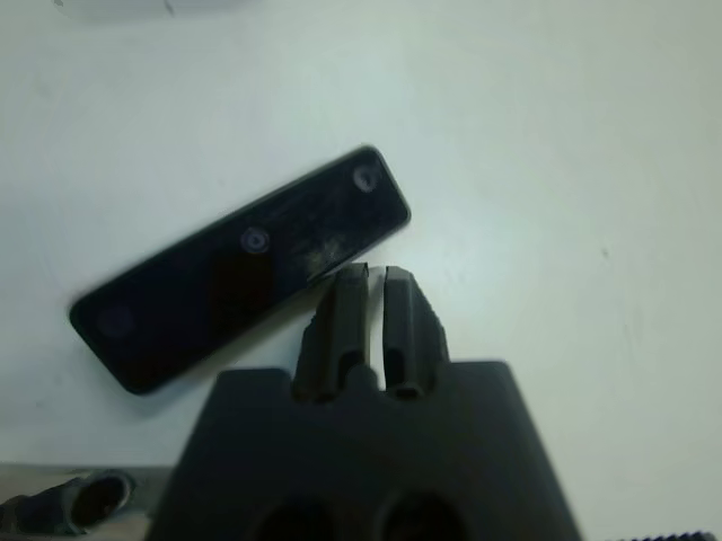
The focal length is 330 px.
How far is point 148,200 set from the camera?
88 mm

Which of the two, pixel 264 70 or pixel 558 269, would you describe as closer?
pixel 264 70

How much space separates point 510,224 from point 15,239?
0.147m

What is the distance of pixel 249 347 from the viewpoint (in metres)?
0.099

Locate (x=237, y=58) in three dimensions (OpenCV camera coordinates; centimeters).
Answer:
(-3.8, -6.5, 9.4)

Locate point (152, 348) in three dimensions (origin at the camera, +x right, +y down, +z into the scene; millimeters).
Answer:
(-58, 16, 88)

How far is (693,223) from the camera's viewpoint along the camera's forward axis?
163 mm

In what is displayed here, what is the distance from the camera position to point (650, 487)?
159 millimetres

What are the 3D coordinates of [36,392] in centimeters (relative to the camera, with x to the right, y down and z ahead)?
(-8.4, 2.6, 8.1)

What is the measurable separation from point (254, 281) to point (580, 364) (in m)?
0.133

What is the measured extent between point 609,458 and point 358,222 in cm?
15.3

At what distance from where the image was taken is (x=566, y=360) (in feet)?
0.451

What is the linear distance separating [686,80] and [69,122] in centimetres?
25.3

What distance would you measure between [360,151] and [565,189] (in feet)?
0.284

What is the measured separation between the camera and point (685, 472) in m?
0.168

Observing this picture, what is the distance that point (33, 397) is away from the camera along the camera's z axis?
81mm

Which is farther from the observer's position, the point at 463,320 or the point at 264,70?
the point at 463,320

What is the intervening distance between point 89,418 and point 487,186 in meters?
0.140

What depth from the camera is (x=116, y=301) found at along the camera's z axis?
86 mm

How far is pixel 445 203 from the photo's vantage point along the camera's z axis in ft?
0.383

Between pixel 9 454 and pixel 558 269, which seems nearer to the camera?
pixel 9 454
